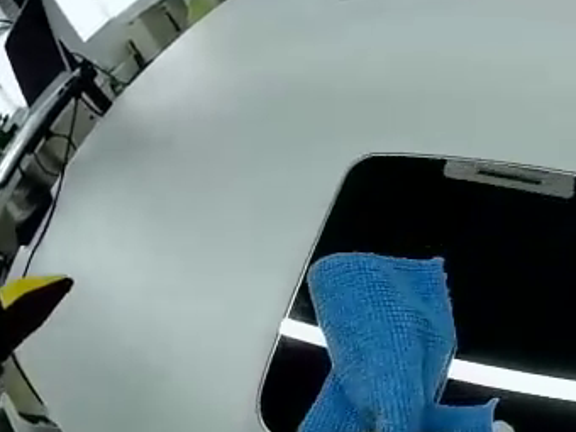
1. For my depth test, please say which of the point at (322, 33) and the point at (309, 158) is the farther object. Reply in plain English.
The more distant is the point at (322, 33).
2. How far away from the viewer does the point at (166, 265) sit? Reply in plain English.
0.242 metres or so.
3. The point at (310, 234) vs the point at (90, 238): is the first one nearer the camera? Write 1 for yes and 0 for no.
1
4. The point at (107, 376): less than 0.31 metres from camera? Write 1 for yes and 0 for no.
1
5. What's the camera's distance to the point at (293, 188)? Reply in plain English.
Roughly 0.225 metres.
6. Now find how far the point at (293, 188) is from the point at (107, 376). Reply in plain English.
The distance is about 0.186 metres.
